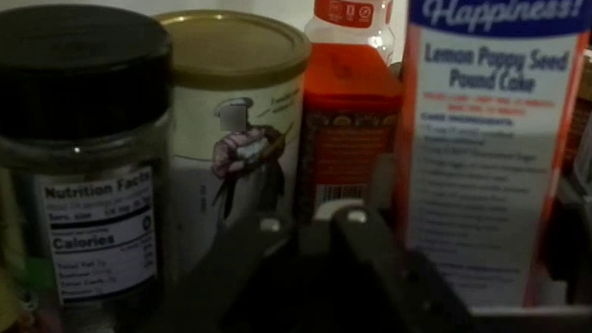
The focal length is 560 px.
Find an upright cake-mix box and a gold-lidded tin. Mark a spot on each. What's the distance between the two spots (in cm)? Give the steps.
Upright cake-mix box: pixel (499, 98), depth ~ 11.7 cm
Gold-lidded tin: pixel (236, 113), depth ~ 19.9 cm
Offset in the image plane ~ 7.4 cm
Depth offset = 19.9 - 11.7 = 8.2 cm
Distance = sqrt(offset in the image plane**2 + depth offset**2) = sqrt(7.4**2 + 8.2**2) = 11.0 cm
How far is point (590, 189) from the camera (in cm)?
18.1
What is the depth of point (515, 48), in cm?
11.1
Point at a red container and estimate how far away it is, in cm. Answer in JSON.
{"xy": [350, 143], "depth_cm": 25.1}
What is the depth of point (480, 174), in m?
0.128
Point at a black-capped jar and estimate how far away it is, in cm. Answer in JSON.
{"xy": [72, 190], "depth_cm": 15.5}
